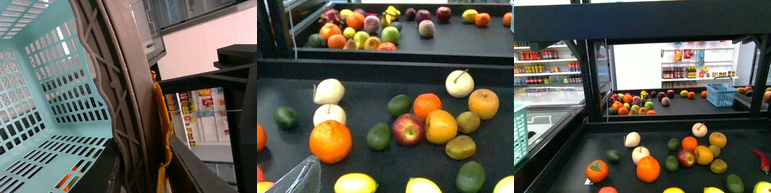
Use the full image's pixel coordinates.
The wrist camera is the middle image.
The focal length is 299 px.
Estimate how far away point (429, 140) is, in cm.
75.0
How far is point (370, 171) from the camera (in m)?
0.675
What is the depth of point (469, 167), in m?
0.623
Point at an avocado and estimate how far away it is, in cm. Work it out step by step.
Location: (470, 178)
Edges: (457, 174), (484, 183)
Span in the image = √((484 - 457)² + (183 - 174)²) = 28 px
Real span ≈ 5.7 cm
Distance = focal length · real span / span in the image = 299 · 5.7 / 28 = 60.9 cm
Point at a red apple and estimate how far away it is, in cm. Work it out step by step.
Location: (407, 129)
Edges: (401, 115), (415, 143)
Span in the image = √((415 - 401)² + (143 - 115)²) = 31 px
Real span ≈ 7.8 cm
Distance = focal length · real span / span in the image = 299 · 7.8 / 31 = 75.2 cm
